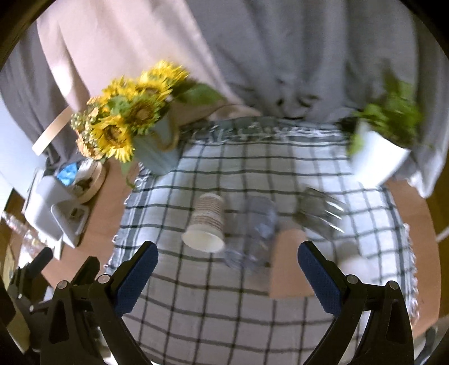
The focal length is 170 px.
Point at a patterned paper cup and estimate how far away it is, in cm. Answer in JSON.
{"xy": [203, 235], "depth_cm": 27.2}
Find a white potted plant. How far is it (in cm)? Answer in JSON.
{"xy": [370, 146], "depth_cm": 25.5}
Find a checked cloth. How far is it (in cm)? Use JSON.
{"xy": [198, 311], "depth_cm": 25.1}
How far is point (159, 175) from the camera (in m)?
0.447
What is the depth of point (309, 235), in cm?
30.0
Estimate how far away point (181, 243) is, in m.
0.330
